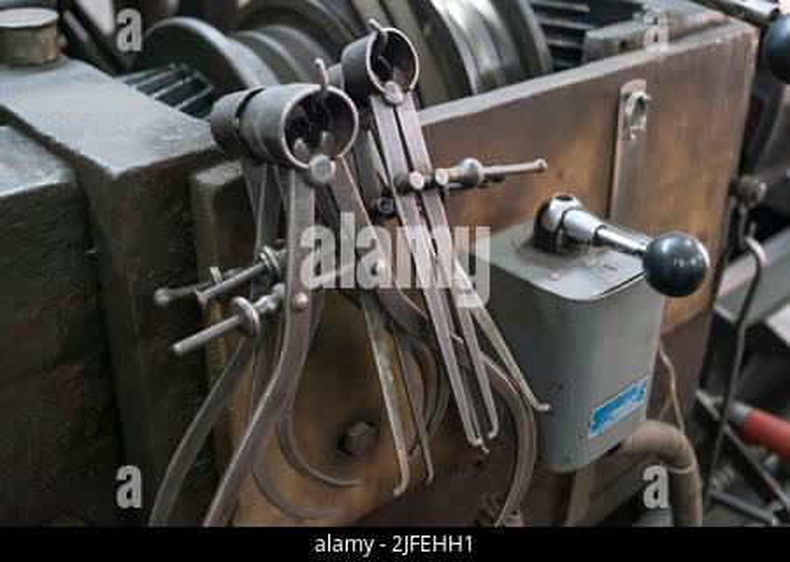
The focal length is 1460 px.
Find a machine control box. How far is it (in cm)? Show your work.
Location: (576, 339)
Edges: (531, 225), (611, 446)
Size in pixels = sqrt((611 - 531)^2 + (446 - 225)^2) = 235 px
Real size: about 13.2 cm
Depth = focal length * real size / size in pixels = 1460 * 13.2 / 235 = 82.0 cm
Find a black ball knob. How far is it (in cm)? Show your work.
Location: (675, 264)
Edges: (643, 255), (706, 274)
Size in pixels = sqrt((706 - 643)^2 + (274 - 255)^2) = 66 px
Real size: about 3.2 cm
Depth = focal length * real size / size in pixels = 1460 * 3.2 / 66 = 70.8 cm
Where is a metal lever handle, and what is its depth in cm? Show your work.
Location: (655, 253)
Edges: (538, 215), (706, 274)
Size in pixels = sqrt((706 - 538)^2 + (274 - 215)^2) = 178 px
Real size: about 9.1 cm
Depth = focal length * real size / size in pixels = 1460 * 9.1 / 178 = 74.6 cm
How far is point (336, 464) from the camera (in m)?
0.86
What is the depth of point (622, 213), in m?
0.94
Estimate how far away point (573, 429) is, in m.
0.83
